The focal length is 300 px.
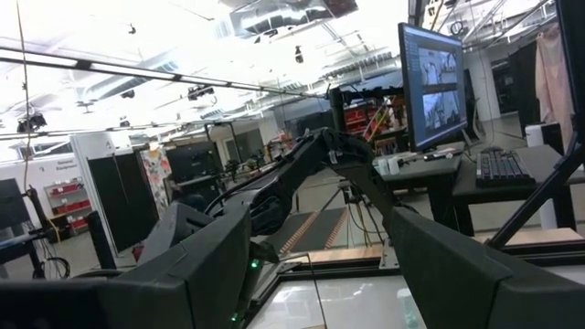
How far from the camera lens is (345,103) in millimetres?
1232

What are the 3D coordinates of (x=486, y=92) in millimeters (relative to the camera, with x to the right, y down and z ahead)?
(2695, -1050, 4129)

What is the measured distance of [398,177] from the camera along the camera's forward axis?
1121mm

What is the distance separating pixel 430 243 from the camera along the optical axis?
8.1 centimetres

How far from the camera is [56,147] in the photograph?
415.9 centimetres

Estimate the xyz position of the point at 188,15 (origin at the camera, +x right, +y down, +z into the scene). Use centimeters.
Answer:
(-132.9, -190.2, 367.0)

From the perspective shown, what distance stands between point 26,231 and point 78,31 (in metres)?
2.206

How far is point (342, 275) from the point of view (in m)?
0.768

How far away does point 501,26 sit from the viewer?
158.69 inches

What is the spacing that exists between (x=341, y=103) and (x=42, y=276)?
3.086 m

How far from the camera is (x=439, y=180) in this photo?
106.5cm

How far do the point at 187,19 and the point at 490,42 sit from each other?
4.061 metres

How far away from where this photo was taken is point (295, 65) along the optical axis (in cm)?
494.4

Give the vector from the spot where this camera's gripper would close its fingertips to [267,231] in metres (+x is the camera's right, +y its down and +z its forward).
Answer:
(-0.041, 0.053, 0.221)

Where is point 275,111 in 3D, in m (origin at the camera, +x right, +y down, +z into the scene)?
(-0.335, -0.946, 5.065)

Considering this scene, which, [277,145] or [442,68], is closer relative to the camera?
[442,68]

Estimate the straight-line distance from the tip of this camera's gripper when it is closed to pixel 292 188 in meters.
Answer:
0.284

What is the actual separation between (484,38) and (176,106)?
4.814m

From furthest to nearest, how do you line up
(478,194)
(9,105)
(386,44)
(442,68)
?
(386,44) > (9,105) > (442,68) > (478,194)

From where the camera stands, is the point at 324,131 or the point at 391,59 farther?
the point at 391,59

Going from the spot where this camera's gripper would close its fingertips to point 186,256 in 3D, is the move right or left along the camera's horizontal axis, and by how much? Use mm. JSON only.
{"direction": "left", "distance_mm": 35}

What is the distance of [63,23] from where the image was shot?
3121 millimetres

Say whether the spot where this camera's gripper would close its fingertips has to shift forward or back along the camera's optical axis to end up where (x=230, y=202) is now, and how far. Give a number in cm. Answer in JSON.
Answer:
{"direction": "forward", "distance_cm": 26.1}

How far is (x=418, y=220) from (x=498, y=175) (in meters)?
1.062

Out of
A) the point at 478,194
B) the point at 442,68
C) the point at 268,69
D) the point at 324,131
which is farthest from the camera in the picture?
the point at 268,69

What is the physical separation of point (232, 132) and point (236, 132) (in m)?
0.061

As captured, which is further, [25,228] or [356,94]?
[25,228]
